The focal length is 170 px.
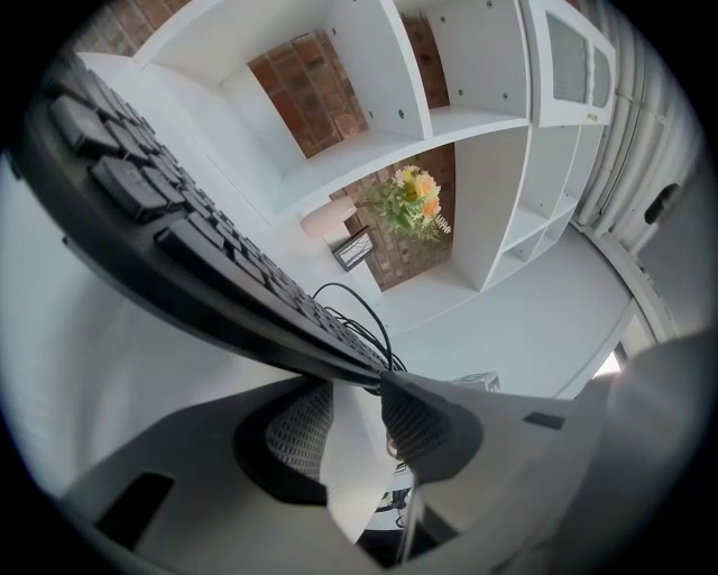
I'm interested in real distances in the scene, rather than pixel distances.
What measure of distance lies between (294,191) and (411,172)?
215 mm

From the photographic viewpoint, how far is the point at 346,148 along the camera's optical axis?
0.261 metres

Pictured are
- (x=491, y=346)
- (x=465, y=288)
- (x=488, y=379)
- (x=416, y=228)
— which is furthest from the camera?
(x=465, y=288)

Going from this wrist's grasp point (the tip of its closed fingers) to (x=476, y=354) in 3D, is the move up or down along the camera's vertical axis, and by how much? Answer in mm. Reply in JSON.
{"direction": "down", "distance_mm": 228}

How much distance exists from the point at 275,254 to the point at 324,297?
0.453ft

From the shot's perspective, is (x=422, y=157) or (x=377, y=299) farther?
(x=377, y=299)

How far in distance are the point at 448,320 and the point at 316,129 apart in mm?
830

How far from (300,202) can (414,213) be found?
19.0cm

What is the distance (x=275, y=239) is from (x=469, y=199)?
0.587 m

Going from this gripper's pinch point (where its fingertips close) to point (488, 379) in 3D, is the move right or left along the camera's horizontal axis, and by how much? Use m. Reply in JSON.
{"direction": "right", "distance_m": 0.165}

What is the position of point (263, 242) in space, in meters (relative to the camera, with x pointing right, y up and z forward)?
(-0.116, 0.053, 0.187)

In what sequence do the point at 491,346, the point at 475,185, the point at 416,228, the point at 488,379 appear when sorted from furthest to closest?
1. the point at 491,346
2. the point at 475,185
3. the point at 416,228
4. the point at 488,379

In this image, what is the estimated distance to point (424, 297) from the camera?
78.4cm

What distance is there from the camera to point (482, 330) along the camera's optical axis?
0.615 meters

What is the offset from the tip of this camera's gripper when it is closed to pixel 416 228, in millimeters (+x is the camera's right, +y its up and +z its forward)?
(102, 162, 194)

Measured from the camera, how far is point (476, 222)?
497mm

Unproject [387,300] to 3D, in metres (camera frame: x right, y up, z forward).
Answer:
(0.146, -0.075, 0.847)

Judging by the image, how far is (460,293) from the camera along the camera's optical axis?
72.5 cm

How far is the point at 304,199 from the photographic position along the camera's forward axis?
0.637 feet

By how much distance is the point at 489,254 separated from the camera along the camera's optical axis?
1.647 ft

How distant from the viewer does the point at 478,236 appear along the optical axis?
20.50 inches

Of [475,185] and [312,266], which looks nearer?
[312,266]

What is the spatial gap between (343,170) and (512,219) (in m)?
0.459

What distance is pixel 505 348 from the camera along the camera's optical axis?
54.5 cm

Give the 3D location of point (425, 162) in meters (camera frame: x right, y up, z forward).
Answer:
(0.226, 0.416, 0.476)

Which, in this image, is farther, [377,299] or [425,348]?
[377,299]

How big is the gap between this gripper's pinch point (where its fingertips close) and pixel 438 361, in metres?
0.664
